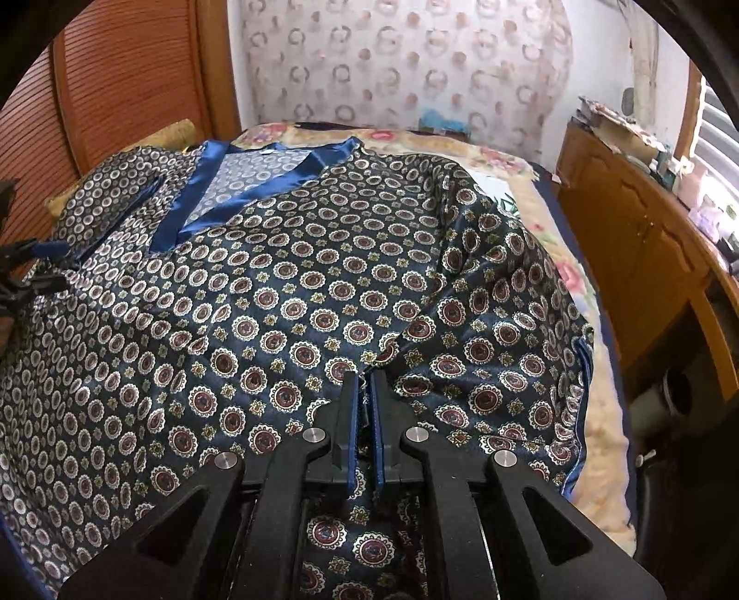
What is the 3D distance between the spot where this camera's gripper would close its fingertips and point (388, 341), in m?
0.024

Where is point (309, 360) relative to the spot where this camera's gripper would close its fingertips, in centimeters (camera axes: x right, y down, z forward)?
(-2.6, -1.1, 0.1)

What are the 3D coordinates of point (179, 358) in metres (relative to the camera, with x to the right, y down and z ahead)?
(-0.097, 0.028, 0.126)

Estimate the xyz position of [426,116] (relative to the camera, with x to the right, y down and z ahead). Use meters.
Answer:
(0.415, -1.239, 1.524)

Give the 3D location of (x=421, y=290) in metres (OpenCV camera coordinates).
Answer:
(0.033, -0.009, 0.159)

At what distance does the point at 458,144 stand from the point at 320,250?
1225mm

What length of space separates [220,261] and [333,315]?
3.64 inches

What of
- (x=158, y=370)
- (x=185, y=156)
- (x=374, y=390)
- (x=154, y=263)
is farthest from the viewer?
(x=185, y=156)

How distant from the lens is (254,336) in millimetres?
138

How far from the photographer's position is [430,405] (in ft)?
0.360

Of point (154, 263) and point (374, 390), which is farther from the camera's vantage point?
point (154, 263)

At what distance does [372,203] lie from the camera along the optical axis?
0.217m

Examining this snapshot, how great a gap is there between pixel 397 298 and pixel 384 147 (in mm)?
1087

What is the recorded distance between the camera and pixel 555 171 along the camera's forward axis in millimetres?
1505

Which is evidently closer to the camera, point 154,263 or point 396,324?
point 396,324

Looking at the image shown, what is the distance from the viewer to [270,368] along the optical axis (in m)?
0.127

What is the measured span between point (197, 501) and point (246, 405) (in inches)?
2.70

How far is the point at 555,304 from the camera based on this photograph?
150mm

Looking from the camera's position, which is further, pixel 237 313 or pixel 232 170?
pixel 232 170

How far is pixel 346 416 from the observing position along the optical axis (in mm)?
86

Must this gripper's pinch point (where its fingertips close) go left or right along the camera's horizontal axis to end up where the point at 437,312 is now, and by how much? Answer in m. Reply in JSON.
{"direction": "right", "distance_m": 0.035}

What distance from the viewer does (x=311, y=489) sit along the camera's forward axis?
6.3cm

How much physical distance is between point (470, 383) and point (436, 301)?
1.78 inches

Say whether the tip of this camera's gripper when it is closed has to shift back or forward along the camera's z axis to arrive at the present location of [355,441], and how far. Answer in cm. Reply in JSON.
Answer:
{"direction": "back", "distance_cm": 5.1}

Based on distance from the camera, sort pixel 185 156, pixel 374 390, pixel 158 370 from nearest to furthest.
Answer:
1. pixel 374 390
2. pixel 158 370
3. pixel 185 156

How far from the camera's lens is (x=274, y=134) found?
113.4 cm

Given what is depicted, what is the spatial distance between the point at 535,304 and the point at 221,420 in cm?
17.7
